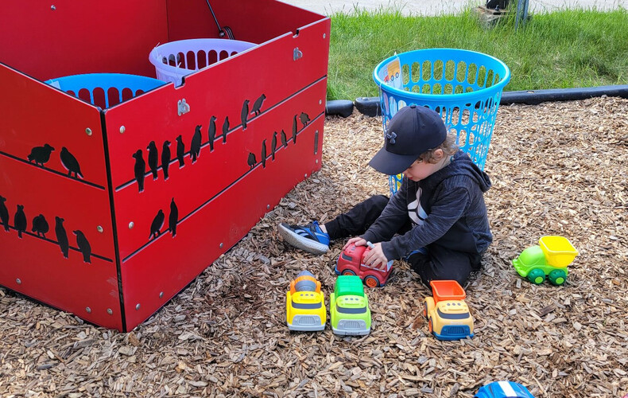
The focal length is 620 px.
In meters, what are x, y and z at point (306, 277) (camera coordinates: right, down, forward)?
(-0.03, 0.31, 2.47)

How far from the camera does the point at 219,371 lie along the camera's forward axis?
2.19 m

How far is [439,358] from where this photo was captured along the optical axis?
7.40ft

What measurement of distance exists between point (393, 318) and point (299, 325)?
39 cm

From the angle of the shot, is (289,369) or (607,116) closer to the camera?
(289,369)

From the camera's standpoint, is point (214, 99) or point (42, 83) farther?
point (214, 99)

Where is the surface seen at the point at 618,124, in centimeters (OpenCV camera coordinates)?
(202, -49, 411)

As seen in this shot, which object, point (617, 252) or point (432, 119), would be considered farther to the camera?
point (617, 252)

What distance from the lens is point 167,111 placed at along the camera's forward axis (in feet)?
7.11

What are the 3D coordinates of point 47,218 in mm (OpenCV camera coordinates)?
(-945, 69, 2188)

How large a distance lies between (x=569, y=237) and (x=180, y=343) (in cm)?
191

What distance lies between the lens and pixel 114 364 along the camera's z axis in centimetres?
219

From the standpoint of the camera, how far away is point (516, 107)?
446 centimetres

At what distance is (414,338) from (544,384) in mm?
480

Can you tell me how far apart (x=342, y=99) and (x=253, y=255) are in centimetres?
198

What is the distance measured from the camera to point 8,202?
227 centimetres

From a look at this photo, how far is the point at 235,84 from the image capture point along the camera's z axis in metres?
2.55

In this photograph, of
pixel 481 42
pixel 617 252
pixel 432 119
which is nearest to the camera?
pixel 432 119

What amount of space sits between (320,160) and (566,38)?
3.12 meters

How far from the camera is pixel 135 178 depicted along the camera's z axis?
208cm

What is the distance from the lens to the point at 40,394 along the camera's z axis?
6.79 feet

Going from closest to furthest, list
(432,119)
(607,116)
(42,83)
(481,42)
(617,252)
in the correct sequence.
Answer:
(42,83) → (432,119) → (617,252) → (607,116) → (481,42)

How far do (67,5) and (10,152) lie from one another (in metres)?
1.13
